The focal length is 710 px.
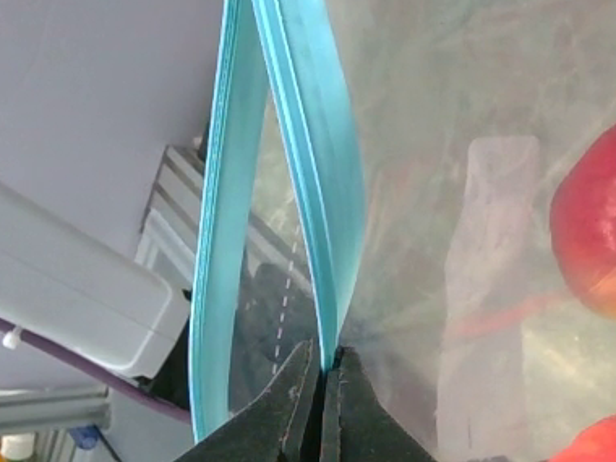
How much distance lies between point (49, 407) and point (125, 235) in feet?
0.642

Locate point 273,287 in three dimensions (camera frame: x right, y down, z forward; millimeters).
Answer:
(-26, 44, 545)

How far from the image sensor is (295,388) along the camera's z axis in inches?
4.43

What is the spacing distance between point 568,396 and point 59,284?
263 mm

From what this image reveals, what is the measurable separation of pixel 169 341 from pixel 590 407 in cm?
22.5

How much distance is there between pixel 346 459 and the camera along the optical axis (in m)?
0.082

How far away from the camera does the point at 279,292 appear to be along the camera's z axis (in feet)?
1.771

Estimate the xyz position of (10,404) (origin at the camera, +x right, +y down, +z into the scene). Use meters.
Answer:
(-0.297, 0.174, 0.714)

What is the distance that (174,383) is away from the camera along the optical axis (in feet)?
1.282

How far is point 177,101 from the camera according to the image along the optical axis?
2.224ft

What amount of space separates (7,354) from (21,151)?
8.78 inches

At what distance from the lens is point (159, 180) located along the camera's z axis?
0.705 m

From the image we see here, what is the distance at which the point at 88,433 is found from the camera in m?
0.762

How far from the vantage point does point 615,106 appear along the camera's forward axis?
33.8 cm

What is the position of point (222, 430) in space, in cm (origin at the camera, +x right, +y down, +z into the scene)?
(-1.1, 2.7, 9.4)

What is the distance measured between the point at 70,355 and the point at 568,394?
0.869 feet

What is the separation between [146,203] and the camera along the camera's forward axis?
71.8 cm
